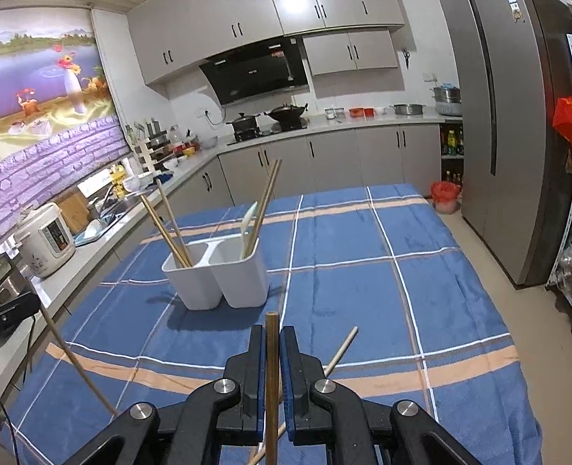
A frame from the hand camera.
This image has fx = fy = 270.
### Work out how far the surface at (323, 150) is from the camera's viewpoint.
Around 7.1 feet.

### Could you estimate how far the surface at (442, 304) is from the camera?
Around 1.0 feet.

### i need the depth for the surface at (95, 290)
Around 1.8 feet.

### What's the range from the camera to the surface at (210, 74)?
Around 7.1 feet.

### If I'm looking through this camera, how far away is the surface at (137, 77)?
Around 6.4 feet.

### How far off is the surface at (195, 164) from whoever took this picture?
Around 6.1 feet.

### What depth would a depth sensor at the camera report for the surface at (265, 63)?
Around 6.8 feet.

